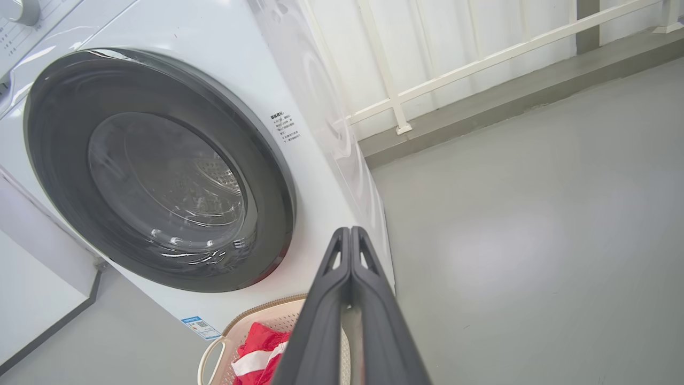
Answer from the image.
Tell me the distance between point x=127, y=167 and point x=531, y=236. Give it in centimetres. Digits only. 85.7
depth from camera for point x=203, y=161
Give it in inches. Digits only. 17.9
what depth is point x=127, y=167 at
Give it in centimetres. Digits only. 50.0
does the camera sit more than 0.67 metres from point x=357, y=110 Yes.
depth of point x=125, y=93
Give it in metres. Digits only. 0.355
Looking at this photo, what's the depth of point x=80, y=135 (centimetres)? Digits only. 40.4
